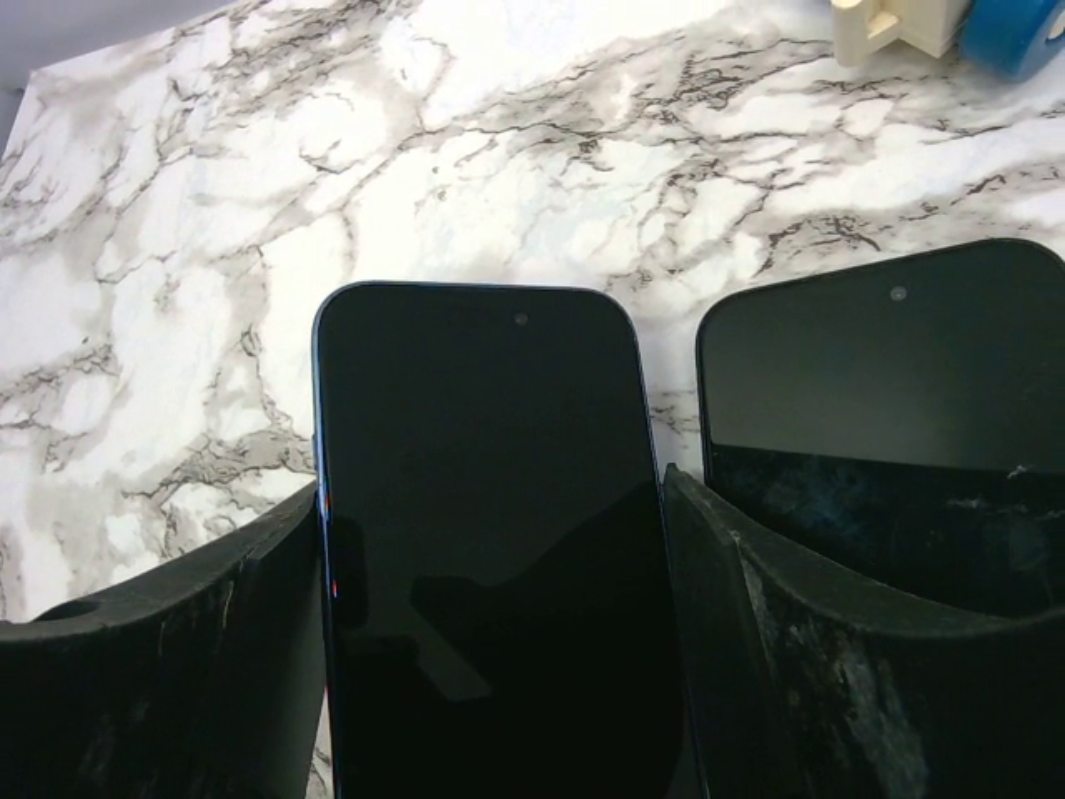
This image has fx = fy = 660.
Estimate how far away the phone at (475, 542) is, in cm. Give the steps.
Real size ~ 6.8 cm
Edge pixels: (322, 551), (663, 531)
Apparent size = sqrt((663 - 322)**2 + (551 - 531)**2) = 342 px
Depth = focal length * real size / apparent size = 660 * 6.8 / 342 = 13.1 cm
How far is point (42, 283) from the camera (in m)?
0.32
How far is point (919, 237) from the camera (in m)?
0.14
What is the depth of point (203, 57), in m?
0.30
